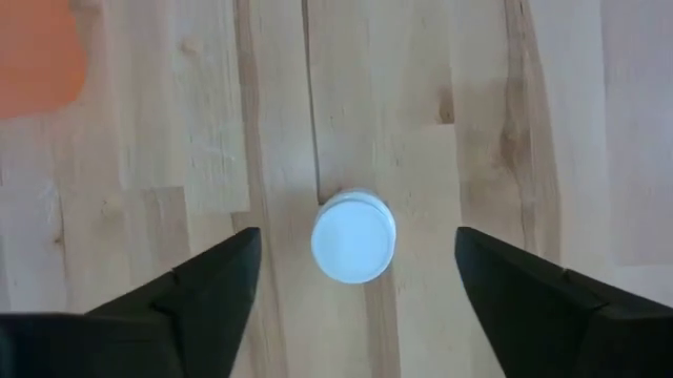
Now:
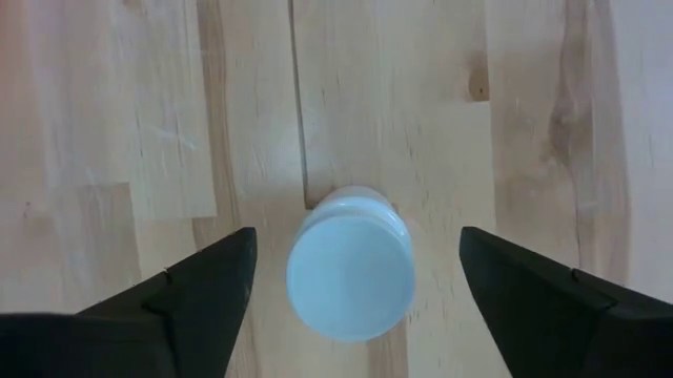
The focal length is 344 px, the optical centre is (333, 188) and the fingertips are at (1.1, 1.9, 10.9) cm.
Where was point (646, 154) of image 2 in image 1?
[570, 162]
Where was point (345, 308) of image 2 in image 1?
[352, 261]
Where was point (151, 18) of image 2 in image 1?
[203, 61]
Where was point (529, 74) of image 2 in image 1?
[483, 103]
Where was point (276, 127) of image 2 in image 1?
[296, 144]
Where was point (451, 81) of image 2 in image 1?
[426, 108]
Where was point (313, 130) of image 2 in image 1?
[324, 147]
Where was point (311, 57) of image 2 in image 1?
[323, 92]
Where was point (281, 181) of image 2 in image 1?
[299, 184]
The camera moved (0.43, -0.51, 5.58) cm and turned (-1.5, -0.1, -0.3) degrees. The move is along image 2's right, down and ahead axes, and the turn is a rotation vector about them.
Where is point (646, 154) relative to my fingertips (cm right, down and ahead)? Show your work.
Match in image 1: (570, 162)
Lens distortion: small
Without the rotation = (570, 162) rotated by (1.5, 0.1, 0.3) degrees = (572, 154)
Disparity in x = 572 - 646 = -74 px
Pixels from centre = 572 - 333 = 239 px
Depth = (focal length × move right - pixels from centre × move ahead) / disparity = (344 × 0.43 - 239 × 5.58) / (-74) = (147.92 - 1333.62) / (-74) = -1185.7 / (-74) = 16.0 cm
Right of the camera ≈ 14.8 cm
Down from the camera ≈ -1.6 cm
Offset = (right, down, depth) - fingertips = (14.8, -1.6, 16.0) - (1.1, 1.9, 10.9) = (13.7, -3.5, 5.1) cm
Between the fingers? no
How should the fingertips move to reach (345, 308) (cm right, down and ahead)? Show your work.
Match in image 1: (352, 261)
Lens distortion: small
Without the rotation = (352, 261) rotated by (1.5, 0.1, 0.3) degrees = (352, 252)
Disparity in y = 252 - 308 = -56 px
Pixels from centre = 252 - 188 = 64 px
Depth = (focal length × move down - pixels from centre × move ahead) / disparity = (344 × (-0.51) - 64 × 5.58) / (-56) = (-175.44 - 357.12) / (-56) = -532.56 / (-56) = 9.5 cm
Right of the camera = (x - centre x) × depth / focal length = (345 - 333) × 9.5 / 344 = 0.3 cm
Down from the camera = (y - centre y) × depth / focal length = (308 - 188) × 9.5 / 344 = 3.3 cm
Offset = (right, down, depth) - fingertips = (0.3, 3.3, 9.5) - (1.1, 1.9, 10.9) = (-0.8, 1.4, -1.4) cm
Between the fingers? yes
